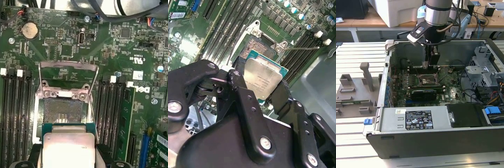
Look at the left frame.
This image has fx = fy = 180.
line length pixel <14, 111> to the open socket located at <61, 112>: 6.3 cm
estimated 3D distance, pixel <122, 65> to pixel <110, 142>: 10.5 cm
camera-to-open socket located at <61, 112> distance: 24.1 cm
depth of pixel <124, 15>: 24.7 cm
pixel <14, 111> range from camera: 23.4 cm
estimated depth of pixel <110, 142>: 25.7 cm
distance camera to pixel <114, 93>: 24.7 cm
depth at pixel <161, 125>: 23.4 cm
